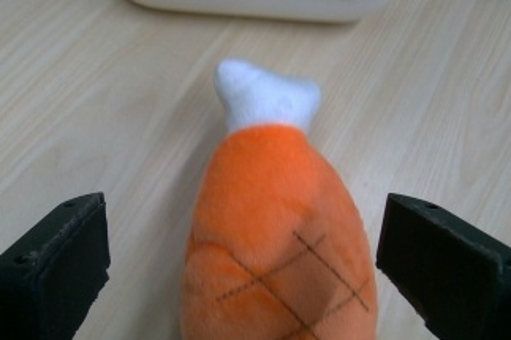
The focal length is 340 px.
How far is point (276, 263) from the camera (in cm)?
11.3
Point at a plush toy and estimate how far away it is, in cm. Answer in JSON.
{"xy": [279, 309], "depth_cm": 11.0}
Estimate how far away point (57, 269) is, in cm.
6.9
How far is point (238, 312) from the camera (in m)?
0.111
